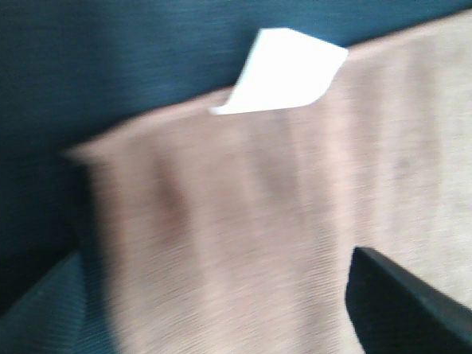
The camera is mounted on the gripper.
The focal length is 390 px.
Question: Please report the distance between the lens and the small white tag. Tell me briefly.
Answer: 5.7 in or so.

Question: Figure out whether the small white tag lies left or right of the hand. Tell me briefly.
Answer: Right for the small white tag.

